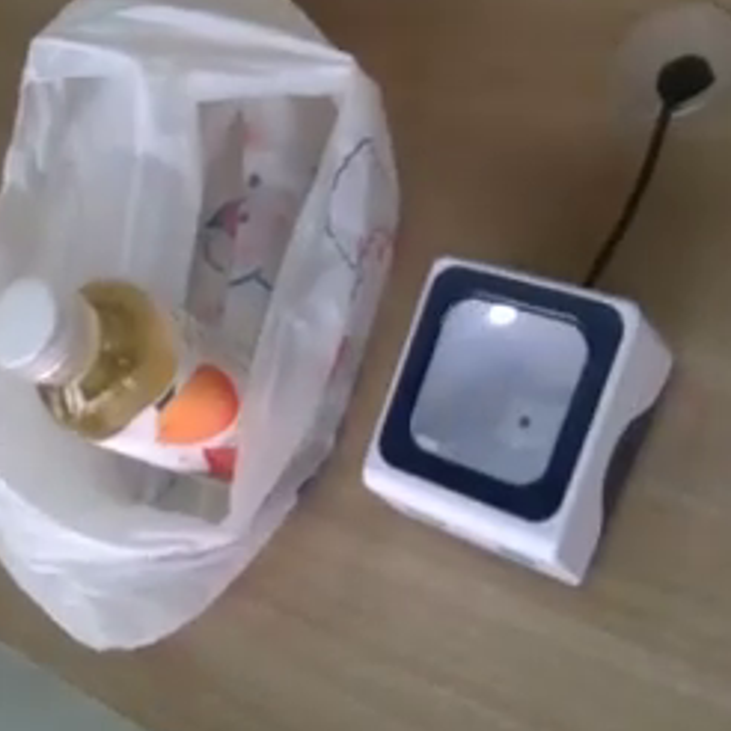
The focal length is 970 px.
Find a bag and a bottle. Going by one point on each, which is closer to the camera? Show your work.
Bag: at (203, 176), depth ~ 55.2 cm
Bottle: at (117, 358), depth ~ 39.4 cm
Depths: 39.4 < 55.2
Closer to the camera: bottle
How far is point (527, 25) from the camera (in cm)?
49.8
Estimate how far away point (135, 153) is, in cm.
55.2
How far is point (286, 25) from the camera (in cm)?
46.2
